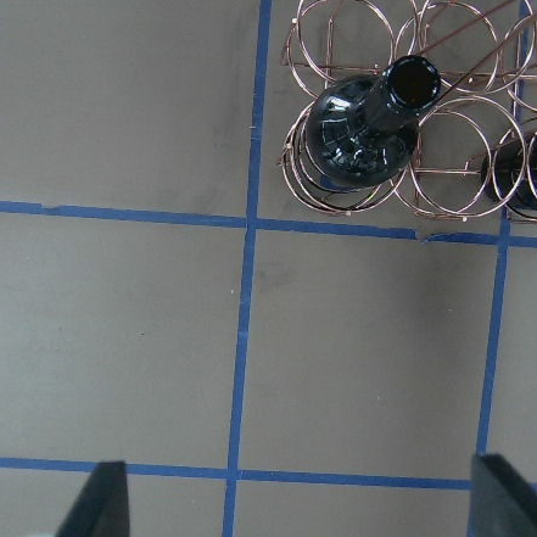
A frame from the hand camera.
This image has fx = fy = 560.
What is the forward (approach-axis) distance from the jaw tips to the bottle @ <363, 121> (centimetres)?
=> I'd say 17.7 centimetres.
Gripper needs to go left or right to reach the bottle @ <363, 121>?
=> Confirmed: right.
